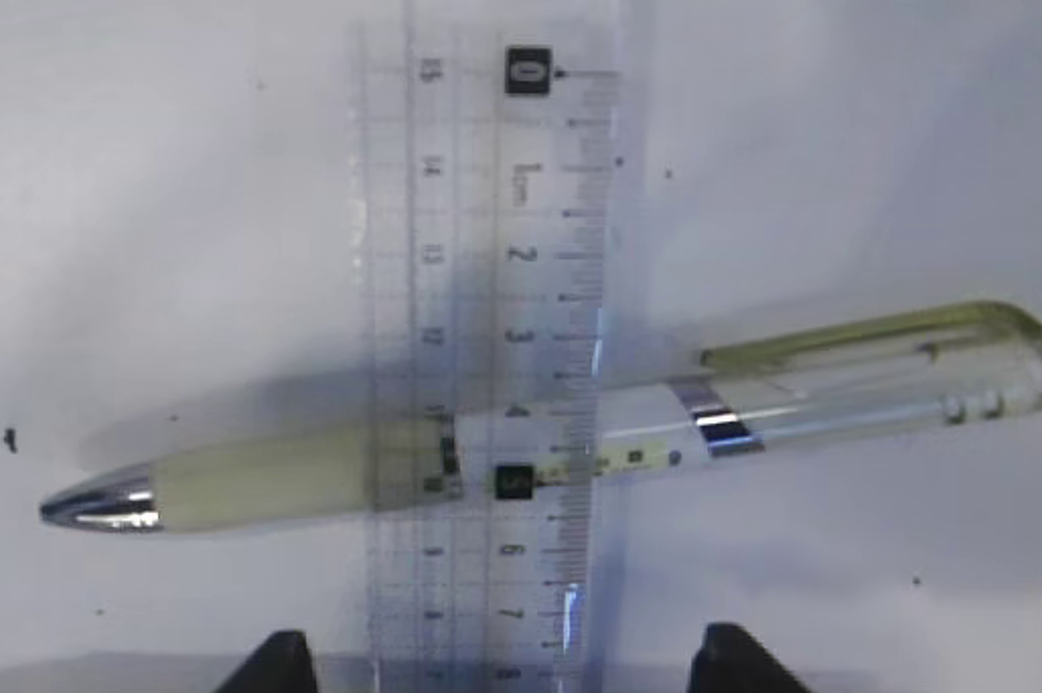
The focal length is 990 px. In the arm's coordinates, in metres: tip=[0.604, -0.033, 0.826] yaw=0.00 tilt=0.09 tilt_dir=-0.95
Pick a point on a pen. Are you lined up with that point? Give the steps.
Pen: pixel (972, 363)
Where the gripper would land: (489, 569)
Error right in the picture ≈ 0.063 m
Error up in the picture ≈ 0.027 m
Picture right, in the arm's axes = (cos(yaw), sin(yaw)) = (cos(0.00), sin(0.00)) = (1.000, 0.000)
Picture up, in the arm's axes = (-sin(yaw), cos(yaw)) = (0.000, 1.000)
Move = error right × picture right + error up × picture up = 0.063 × (1.000, 0.000) + 0.027 × (0.000, 1.000) = (0.063, 0.027) m
New position = tip + move = (0.604, -0.033) + (0.063, 0.027) = (0.667, -0.006) m
Length of the move = √(0.063² + 0.027²) = 0.069 m
Lined up (within 0.02 m)? 0.069 ≥ 0.02, so no
